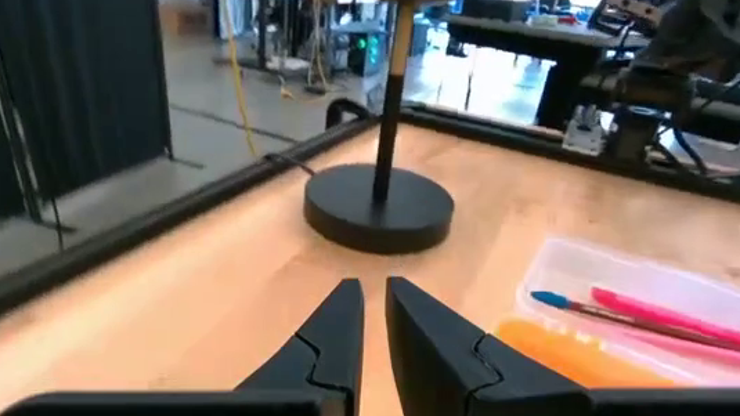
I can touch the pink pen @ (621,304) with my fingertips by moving twenty-two centimetres to the right, thirteen centimetres down and twenty-one centimetres forward.
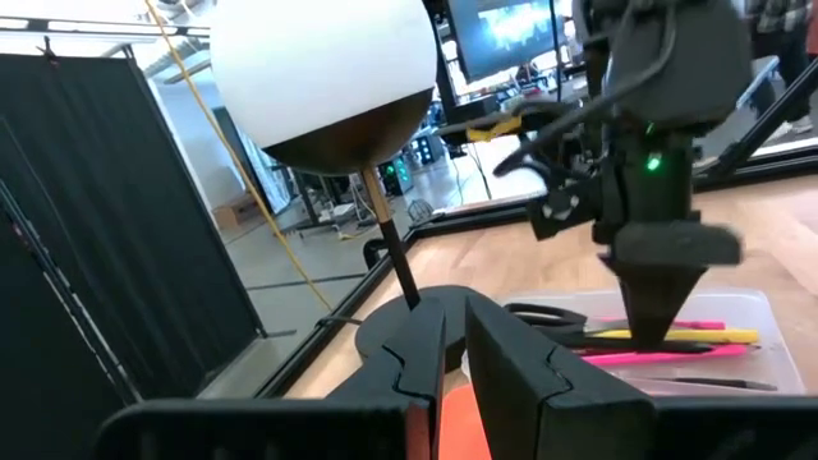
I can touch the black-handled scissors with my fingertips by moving thirteen centimetres to the right, sixteen centimetres down and twenty-four centimetres forward.
